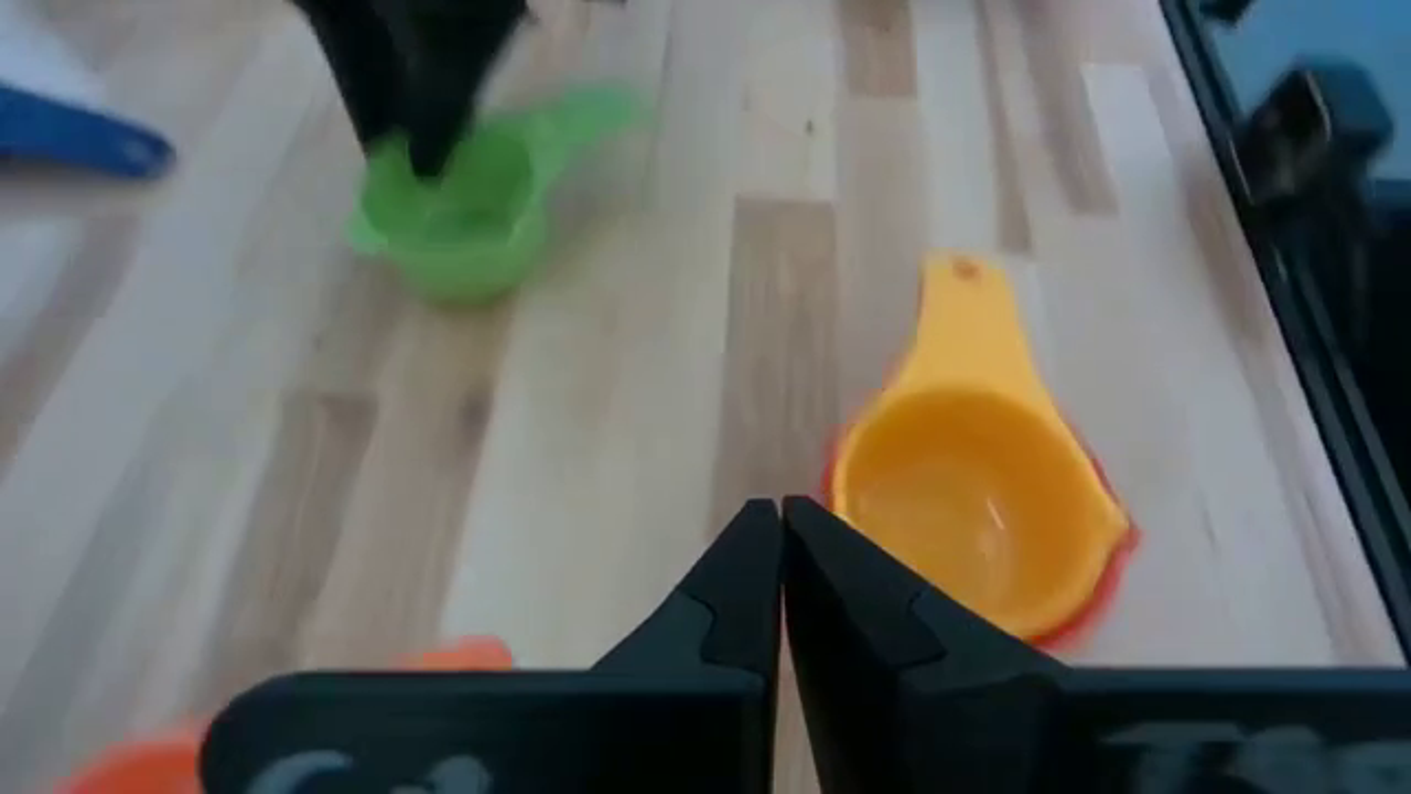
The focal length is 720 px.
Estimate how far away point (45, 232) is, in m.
0.318
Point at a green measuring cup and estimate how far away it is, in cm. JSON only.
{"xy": [492, 195], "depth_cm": 30.5}
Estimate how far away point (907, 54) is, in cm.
38.1
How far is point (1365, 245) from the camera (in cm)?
27.6
